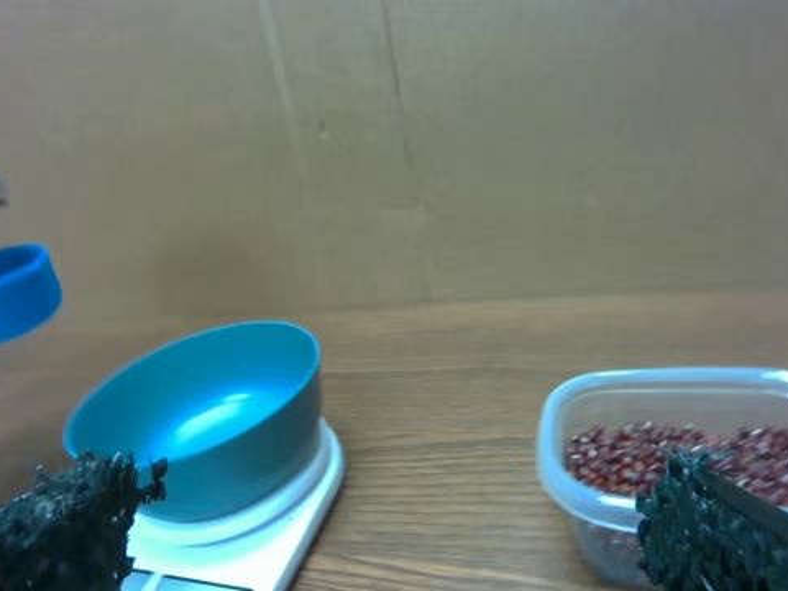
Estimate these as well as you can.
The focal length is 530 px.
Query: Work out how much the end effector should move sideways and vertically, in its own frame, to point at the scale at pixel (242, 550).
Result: 9.6 cm left, 20.2 cm down.
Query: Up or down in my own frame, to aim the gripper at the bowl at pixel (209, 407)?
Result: Down.
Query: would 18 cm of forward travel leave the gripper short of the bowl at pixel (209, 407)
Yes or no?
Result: Yes.
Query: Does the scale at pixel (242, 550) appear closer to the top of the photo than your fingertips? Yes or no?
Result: No.
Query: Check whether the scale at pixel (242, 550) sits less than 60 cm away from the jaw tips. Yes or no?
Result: Yes.
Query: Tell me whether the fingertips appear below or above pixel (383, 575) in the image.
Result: Above.
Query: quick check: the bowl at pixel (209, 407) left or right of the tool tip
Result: Left.
